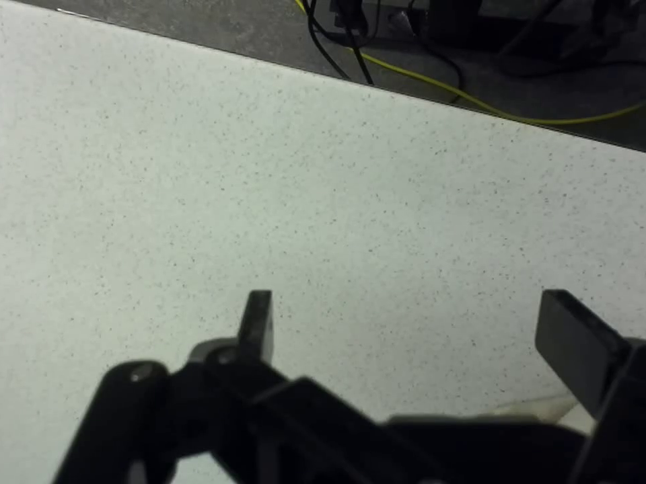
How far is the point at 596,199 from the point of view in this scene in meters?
0.329

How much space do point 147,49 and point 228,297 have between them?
0.201 meters

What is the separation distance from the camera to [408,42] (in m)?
1.129

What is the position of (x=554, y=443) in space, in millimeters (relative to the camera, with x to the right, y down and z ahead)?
(42, 37, 91)

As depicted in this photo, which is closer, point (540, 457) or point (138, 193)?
point (540, 457)

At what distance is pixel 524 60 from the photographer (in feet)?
3.576

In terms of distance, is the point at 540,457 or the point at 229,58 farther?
the point at 229,58

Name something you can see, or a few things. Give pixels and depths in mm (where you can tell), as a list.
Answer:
- cloth [541,407]: 364 mm
- yellow cable [555,122]
- speckled pale desk [312,202]: 368 mm
- dark floor [231,27]: 1172 mm

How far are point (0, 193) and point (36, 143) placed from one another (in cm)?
6.2

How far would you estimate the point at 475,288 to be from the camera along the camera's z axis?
1.169ft

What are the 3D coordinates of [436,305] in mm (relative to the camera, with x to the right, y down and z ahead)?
(83, 47, 365)

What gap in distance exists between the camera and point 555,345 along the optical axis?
0.495 ft

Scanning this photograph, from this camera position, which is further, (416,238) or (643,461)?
(416,238)

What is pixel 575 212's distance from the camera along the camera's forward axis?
333 mm

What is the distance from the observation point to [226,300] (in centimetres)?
40.0

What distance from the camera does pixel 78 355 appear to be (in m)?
0.441

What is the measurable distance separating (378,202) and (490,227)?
7.9cm

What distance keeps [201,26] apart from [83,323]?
96.0cm
